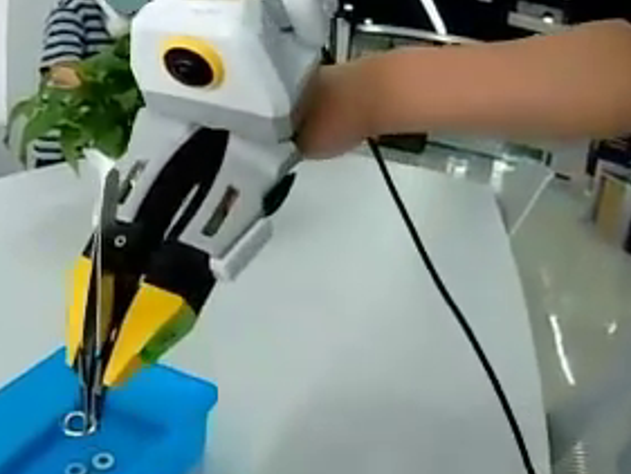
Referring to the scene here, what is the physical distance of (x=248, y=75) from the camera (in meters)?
0.18

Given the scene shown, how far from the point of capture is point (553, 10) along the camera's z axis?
477.6 cm

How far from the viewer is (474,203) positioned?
1.30 m

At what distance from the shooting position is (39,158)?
1369 mm

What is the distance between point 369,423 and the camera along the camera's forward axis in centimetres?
35.1

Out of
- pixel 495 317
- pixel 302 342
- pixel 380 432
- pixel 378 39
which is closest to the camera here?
pixel 380 432

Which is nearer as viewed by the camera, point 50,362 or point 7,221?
point 50,362

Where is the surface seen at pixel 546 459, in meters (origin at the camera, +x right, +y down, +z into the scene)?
(0.200, 0.170, 0.328)

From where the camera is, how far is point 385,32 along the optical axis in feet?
18.90

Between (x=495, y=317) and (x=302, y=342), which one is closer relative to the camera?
(x=302, y=342)

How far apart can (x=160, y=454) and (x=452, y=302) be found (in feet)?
1.52

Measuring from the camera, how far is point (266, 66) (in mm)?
176

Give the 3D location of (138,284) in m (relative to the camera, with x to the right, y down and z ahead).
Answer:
(-0.080, 0.020, 0.203)

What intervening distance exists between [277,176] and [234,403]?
8.57 inches

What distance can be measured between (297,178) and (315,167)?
220 mm

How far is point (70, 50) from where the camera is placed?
49.63 inches

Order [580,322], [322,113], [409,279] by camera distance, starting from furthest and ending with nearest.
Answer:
1. [580,322]
2. [409,279]
3. [322,113]

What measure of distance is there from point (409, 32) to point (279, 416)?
6.15m

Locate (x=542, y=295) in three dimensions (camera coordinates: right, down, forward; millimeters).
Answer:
(1590, 344, 3020)

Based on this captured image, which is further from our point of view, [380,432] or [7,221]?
[7,221]

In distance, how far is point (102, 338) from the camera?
0.18m

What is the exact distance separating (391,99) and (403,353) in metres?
0.28

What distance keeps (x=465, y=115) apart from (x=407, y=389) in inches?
9.77
